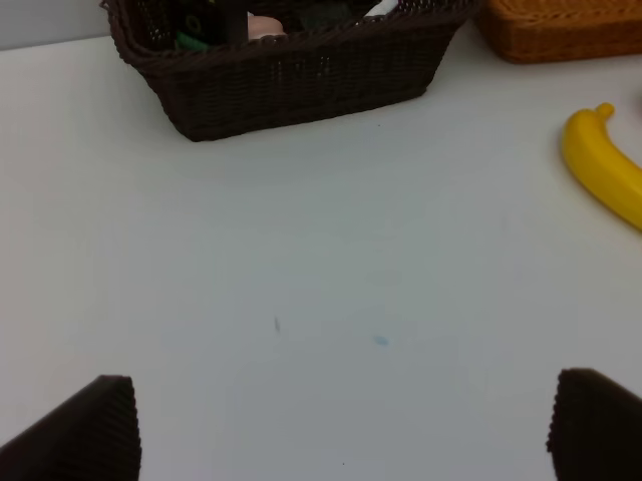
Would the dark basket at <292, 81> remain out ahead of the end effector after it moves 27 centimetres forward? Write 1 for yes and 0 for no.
1

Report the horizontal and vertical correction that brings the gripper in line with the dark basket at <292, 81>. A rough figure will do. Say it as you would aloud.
left: three centimetres, up: one centimetre

